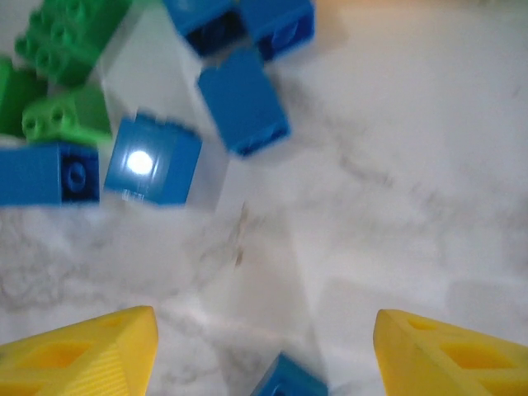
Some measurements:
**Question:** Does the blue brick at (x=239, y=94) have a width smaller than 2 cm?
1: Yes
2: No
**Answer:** 2

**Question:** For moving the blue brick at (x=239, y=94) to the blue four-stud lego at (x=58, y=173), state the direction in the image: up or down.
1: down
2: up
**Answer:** 1

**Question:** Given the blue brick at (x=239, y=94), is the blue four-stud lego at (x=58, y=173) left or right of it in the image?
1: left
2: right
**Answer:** 1

